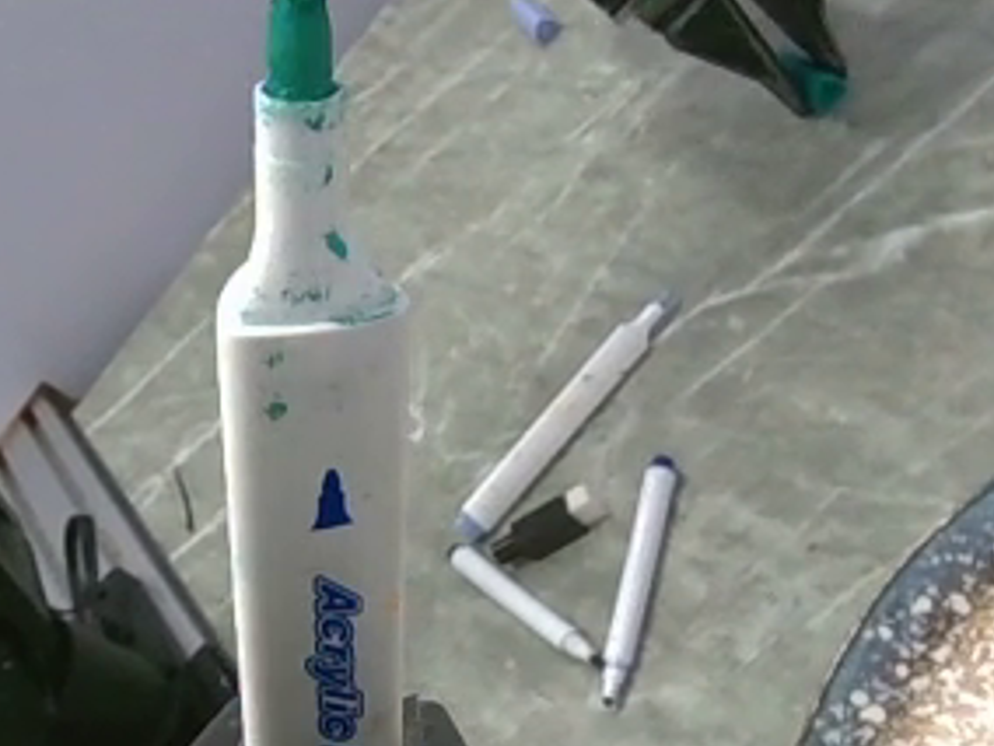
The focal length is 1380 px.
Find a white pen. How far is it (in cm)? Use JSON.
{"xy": [624, 344], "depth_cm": 48.1}
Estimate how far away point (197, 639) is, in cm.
58.3
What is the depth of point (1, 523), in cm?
48.3
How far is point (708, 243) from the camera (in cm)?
48.7
